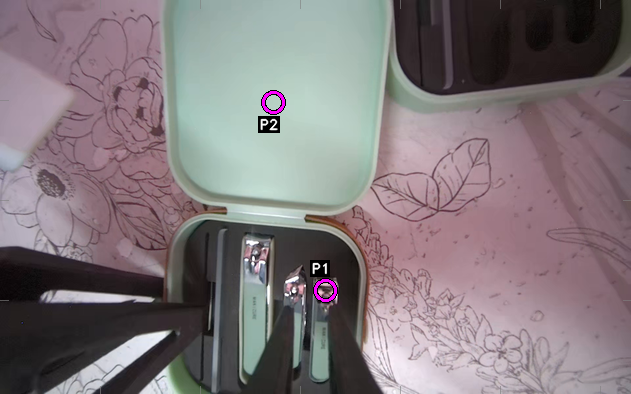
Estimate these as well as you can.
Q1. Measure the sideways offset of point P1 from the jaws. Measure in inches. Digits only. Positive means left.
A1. -0.3

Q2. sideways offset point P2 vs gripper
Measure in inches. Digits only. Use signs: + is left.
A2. +0.8

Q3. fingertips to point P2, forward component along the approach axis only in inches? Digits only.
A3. 2.2

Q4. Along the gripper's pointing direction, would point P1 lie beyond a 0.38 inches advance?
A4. Yes.

